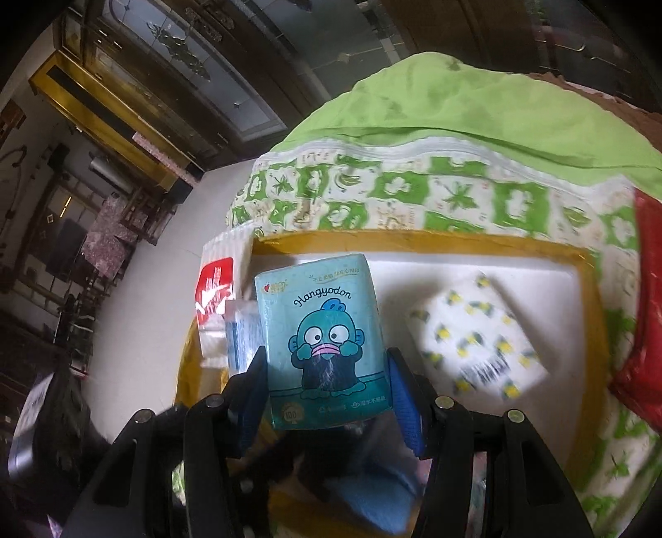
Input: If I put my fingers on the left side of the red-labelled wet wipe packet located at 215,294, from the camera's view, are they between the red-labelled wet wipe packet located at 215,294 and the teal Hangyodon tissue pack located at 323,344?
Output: no
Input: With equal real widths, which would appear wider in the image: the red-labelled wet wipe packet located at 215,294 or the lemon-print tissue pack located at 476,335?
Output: the lemon-print tissue pack
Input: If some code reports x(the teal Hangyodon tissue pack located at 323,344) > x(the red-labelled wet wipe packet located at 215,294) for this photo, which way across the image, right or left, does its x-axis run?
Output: right
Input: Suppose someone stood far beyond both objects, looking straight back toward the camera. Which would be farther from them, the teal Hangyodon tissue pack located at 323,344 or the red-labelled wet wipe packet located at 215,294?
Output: the teal Hangyodon tissue pack
